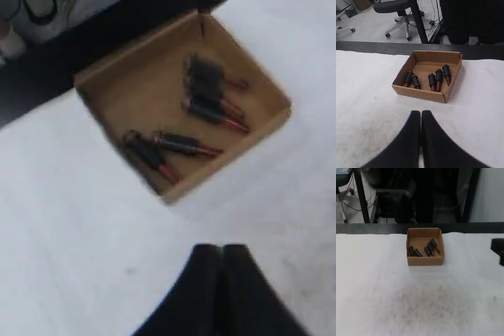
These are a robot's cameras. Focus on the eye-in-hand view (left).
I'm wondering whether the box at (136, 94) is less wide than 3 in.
no
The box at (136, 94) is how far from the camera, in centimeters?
48.8 cm
